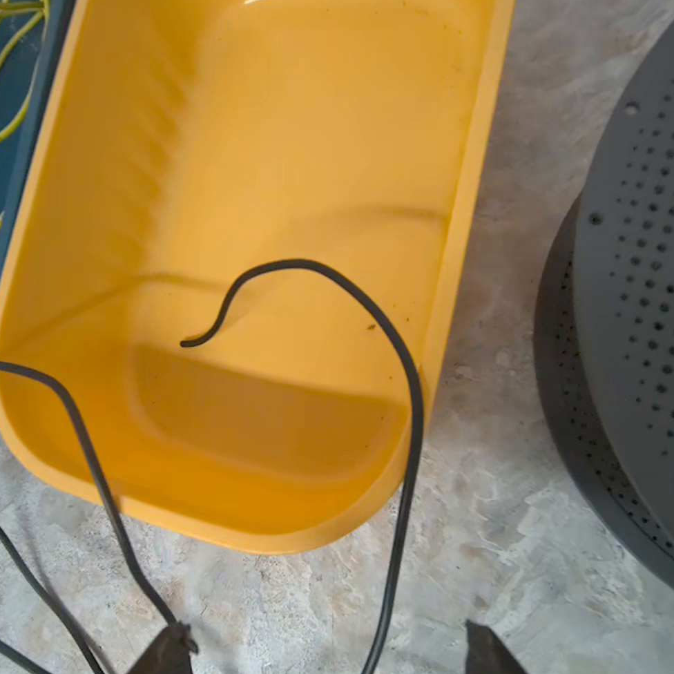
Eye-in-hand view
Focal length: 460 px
How far sideways, vertically and forward or back is the yellow tub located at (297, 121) from the tool tip? left 0.4in, up 3.7in and forward 7.4in
